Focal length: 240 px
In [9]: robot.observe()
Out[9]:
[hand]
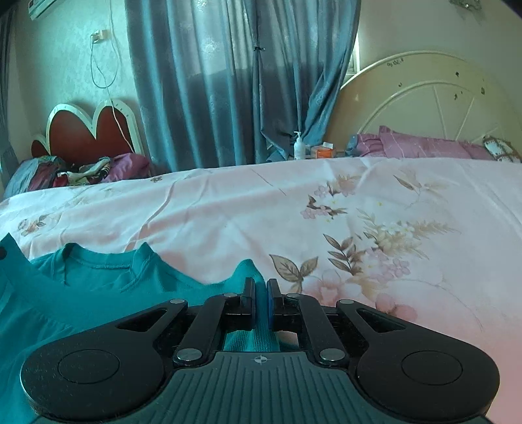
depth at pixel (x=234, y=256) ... 24.7 centimeters
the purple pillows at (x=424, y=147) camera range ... 112.0 centimeters
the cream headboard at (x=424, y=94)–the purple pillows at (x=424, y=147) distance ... 35.1 centimeters
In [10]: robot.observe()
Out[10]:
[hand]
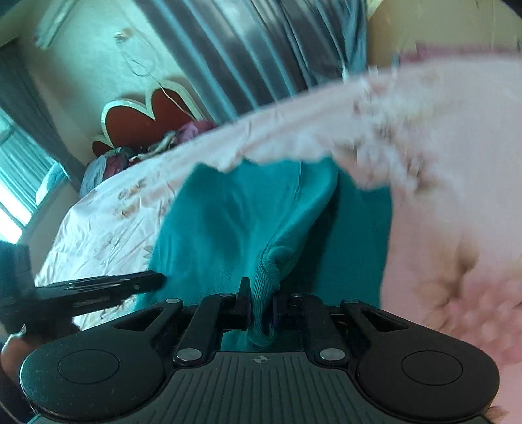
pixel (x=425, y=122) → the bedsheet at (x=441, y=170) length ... 9.9 centimeters
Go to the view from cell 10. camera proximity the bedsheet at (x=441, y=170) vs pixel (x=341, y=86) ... The bedsheet at (x=441, y=170)
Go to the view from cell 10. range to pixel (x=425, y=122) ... 25.4 centimeters
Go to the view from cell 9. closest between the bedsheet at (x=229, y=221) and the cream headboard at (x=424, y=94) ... The bedsheet
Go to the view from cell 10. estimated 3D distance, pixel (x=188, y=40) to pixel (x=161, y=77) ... 43.2 centimeters
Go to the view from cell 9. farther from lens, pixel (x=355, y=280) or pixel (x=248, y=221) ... Pixel (x=248, y=221)
